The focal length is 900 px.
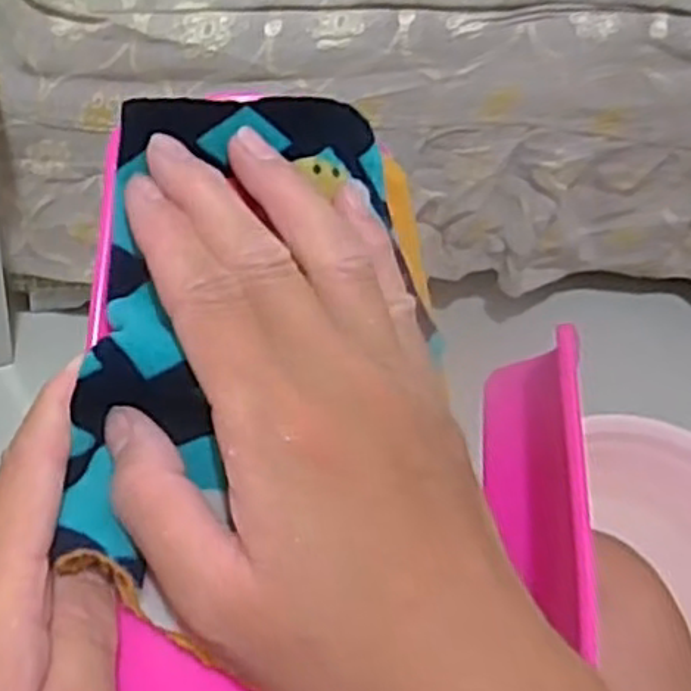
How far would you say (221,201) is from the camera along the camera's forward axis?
0.24 m

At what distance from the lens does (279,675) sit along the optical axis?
20.6cm

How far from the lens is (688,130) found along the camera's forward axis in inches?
39.07

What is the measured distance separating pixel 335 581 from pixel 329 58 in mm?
666

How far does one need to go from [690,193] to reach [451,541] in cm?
94.8

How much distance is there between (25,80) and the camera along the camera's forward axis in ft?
2.39

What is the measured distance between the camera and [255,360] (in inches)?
8.44

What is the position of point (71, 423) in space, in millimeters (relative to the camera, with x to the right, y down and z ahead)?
(-73, 21, 229)

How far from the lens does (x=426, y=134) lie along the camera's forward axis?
905 millimetres

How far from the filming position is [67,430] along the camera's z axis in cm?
22.6

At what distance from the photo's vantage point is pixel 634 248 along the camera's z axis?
3.826 feet

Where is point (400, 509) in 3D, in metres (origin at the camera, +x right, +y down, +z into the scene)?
(0.010, 0.036, 0.212)

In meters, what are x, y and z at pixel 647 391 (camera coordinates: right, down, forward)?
(0.383, 0.055, 1.324)

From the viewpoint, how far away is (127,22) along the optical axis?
714 millimetres
